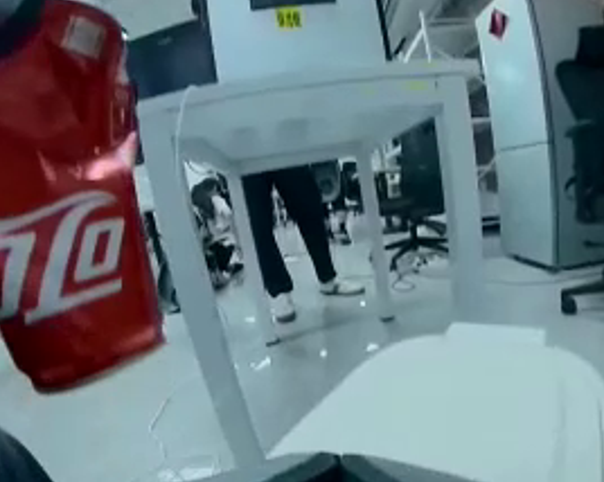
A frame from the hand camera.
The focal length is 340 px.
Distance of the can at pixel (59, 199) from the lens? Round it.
10 centimetres.

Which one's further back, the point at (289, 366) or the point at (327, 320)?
The point at (327, 320).

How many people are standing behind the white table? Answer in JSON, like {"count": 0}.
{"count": 1}

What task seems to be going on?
A crumpled red drink container is being held or moved near a white table, perhaps to be thrown away.

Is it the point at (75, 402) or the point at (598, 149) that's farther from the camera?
The point at (75, 402).

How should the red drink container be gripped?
Gently, as it's already crumpled.

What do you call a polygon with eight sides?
An octagon

